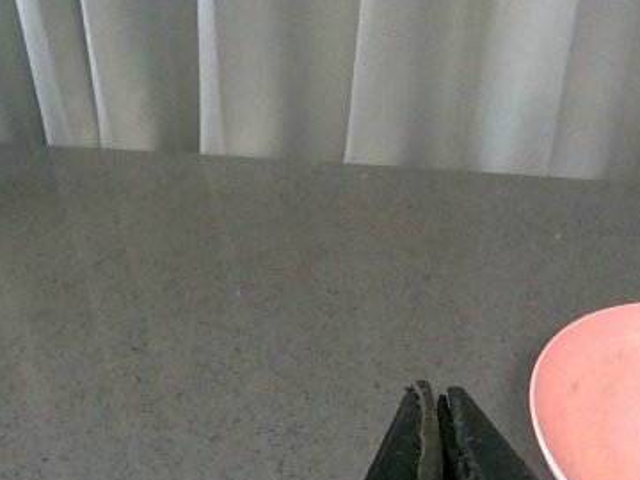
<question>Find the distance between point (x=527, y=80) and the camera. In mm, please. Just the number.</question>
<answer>654</answer>
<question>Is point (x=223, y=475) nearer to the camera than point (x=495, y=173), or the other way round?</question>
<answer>point (x=223, y=475)</answer>
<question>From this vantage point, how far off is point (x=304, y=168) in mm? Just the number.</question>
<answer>748</answer>
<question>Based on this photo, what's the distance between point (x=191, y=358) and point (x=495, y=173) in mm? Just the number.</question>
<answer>390</answer>
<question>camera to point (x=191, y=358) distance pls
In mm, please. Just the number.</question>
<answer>475</answer>
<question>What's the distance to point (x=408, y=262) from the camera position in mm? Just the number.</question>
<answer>572</answer>
